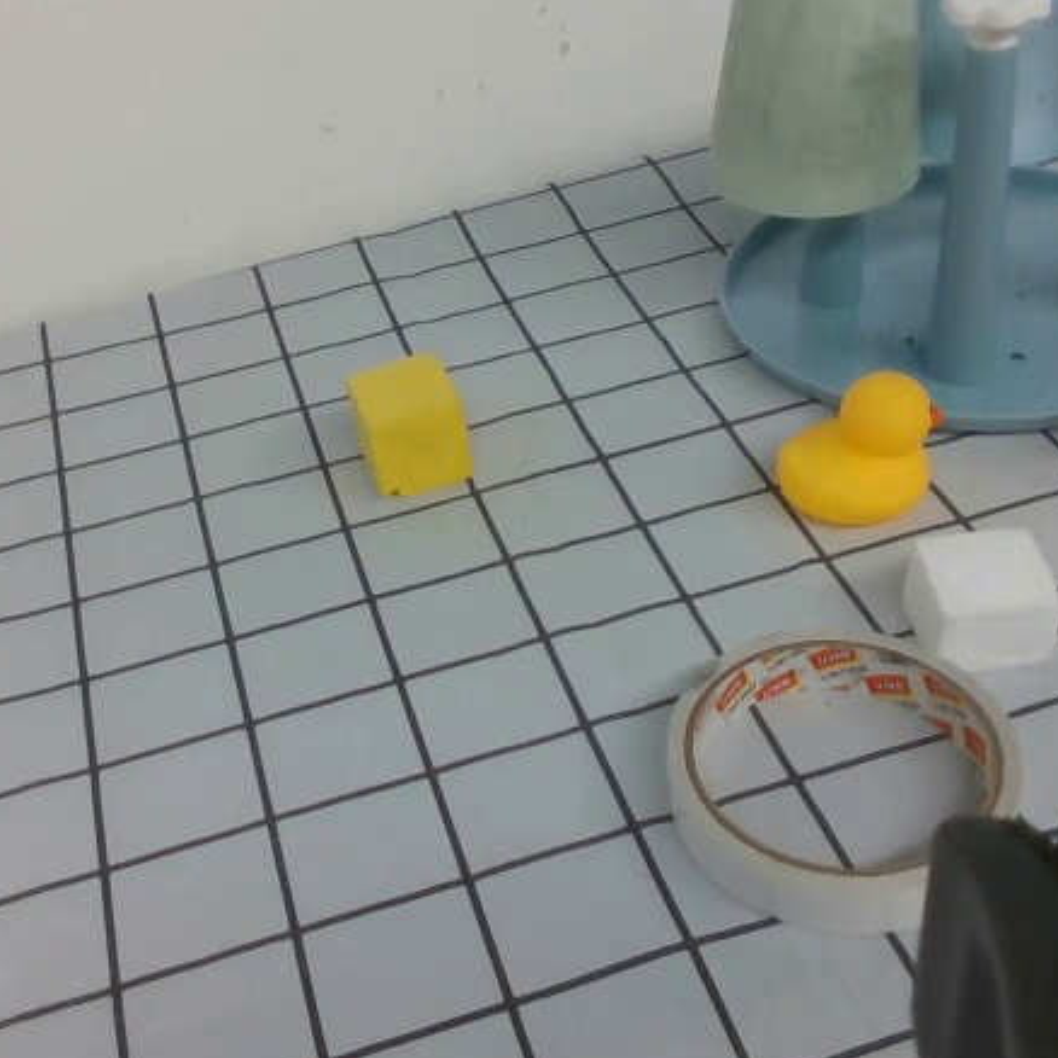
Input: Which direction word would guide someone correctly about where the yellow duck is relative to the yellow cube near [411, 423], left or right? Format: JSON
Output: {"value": "right"}
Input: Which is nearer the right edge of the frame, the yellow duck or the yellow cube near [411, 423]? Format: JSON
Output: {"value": "the yellow duck"}
